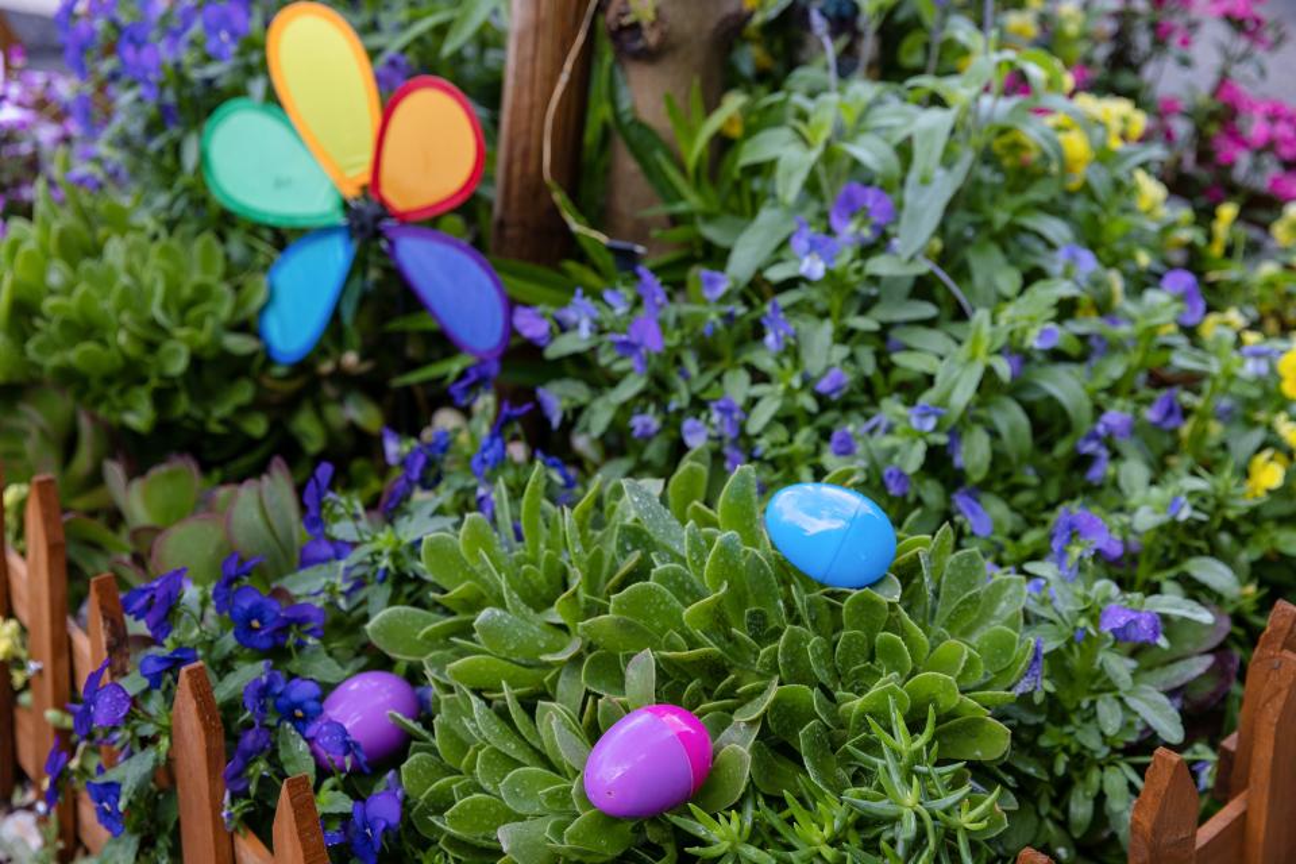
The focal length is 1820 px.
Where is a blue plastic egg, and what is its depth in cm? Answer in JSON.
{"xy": [832, 533], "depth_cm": 77.0}
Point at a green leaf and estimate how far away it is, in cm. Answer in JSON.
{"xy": [402, 632], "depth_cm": 85.4}
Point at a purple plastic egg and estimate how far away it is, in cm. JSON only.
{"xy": [648, 763], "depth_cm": 71.8}
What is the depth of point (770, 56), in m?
1.219
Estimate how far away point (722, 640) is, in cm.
78.0
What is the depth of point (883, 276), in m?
1.027
